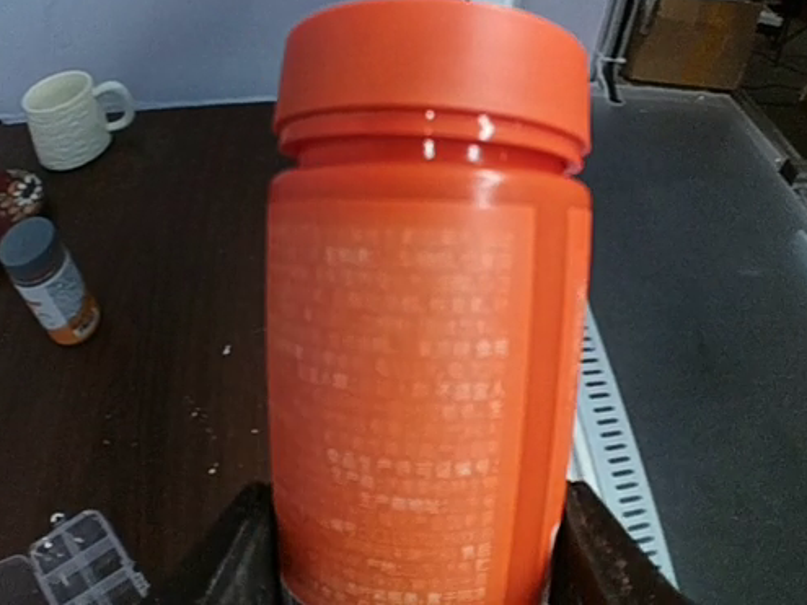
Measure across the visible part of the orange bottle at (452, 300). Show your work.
True span ≈ 4.4 cm
Endpoints: (268, 300), (584, 300)
Span in pixels = 584 − 268 = 316 px
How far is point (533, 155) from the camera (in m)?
0.07
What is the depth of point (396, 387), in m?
0.07
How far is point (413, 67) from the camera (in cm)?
6.5
